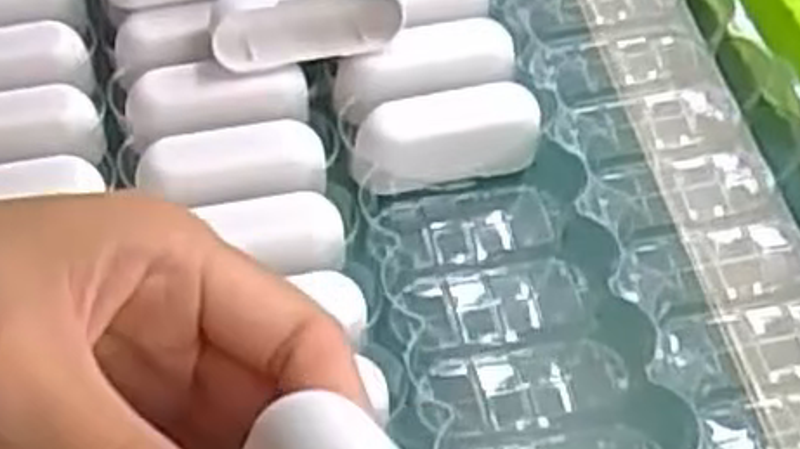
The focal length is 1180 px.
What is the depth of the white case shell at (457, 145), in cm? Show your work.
Endpoints: (350, 156), (541, 122)
True size: about 6.7 cm
Apparent size = sqrt((541 - 350)^2 + (156 - 122)^2) = 194 px
Depth = focal length * true size / apparent size = 1180 * 6.7 / 194 = 40.8 cm
